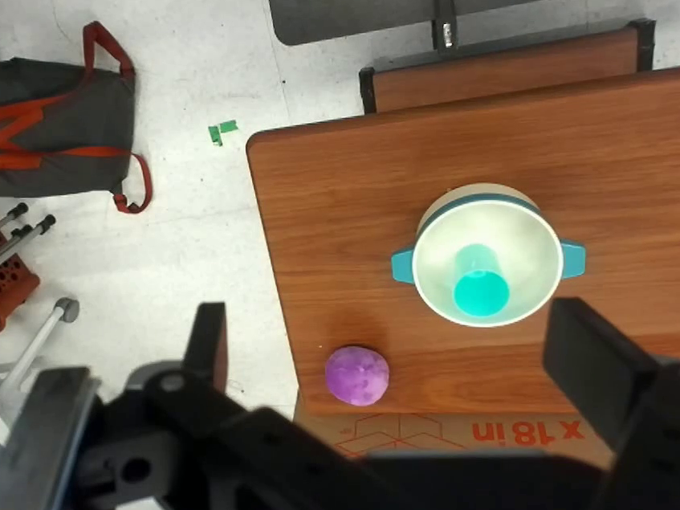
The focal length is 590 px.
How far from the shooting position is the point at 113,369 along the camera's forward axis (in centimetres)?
174.4

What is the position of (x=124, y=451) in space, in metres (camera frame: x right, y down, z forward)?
(-0.040, 0.036, 0.105)

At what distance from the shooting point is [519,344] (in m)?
0.639

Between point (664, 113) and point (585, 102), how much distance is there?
0.204 ft

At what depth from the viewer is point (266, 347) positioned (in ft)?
5.344

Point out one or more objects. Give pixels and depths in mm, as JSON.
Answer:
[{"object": "teal cup", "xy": [482, 293], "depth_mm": 538}, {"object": "white bowl", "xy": [436, 302], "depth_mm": 562}, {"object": "brown wooden table", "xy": [669, 153], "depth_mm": 532}, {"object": "purple plush toy", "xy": [358, 377], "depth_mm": 621}]

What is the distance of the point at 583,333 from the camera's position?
14.9cm

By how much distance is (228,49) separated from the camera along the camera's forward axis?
4.191 ft

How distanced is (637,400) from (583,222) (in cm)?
47.3

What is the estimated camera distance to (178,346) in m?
1.670

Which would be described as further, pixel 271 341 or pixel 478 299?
pixel 271 341

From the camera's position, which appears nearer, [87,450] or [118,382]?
[87,450]

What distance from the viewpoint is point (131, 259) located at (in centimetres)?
155.8

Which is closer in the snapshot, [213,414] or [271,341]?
[213,414]

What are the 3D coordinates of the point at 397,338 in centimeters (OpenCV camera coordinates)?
(6.2, 9.2, 65.7)

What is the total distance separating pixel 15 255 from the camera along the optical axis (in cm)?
157.5

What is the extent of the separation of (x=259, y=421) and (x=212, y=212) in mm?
1406

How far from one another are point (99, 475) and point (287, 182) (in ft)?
1.646
